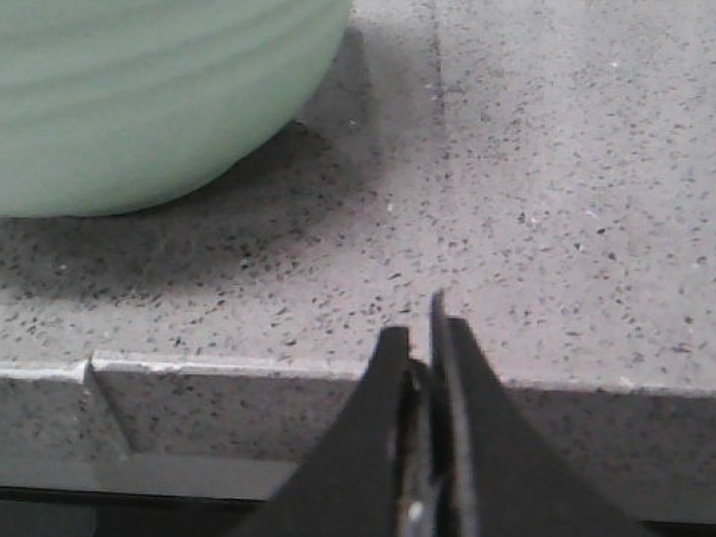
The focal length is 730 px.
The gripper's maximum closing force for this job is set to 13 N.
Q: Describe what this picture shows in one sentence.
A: A dark gripper points toward the edge of a speckled stone-like surface, with part of a rounded pale green object at the upper left.
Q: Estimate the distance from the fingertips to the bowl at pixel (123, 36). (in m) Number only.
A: 0.104
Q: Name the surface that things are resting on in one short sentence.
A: Things are resting on a speckled, pinkish-grey stone-like countertop.
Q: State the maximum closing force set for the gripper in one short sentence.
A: The maximum closing force is set to 13 N.
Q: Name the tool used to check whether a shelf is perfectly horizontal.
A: A spirit level
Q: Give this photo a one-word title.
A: Countertop
